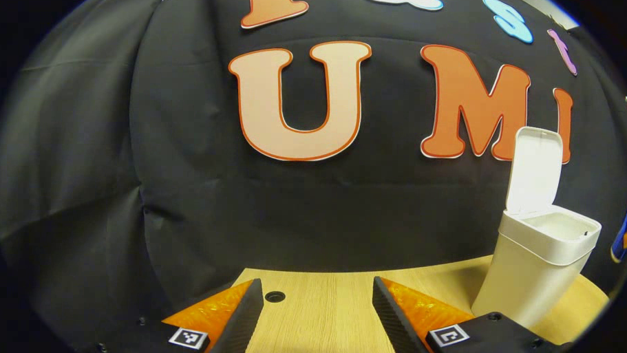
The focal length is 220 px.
Operator: Can you tell how far the spot at (217,120) is from the camera (centimeters)? Tell me briefly.
Robot: Estimated at 51.5 cm.
Operator: I'd like the distance from the camera to the bare wooden table at (323,320). Measure in centimeters. Tell me briefly. It may not be in the frame, in which case answer "null".
Robot: Maybe 44.2 cm.
Operator: Estimate the distance from the camera to the spot at (204,129). Measure in centimeters. Tell me briefly.
Robot: 50.4 cm from the camera.
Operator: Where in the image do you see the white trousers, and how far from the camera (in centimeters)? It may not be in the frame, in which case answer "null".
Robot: null
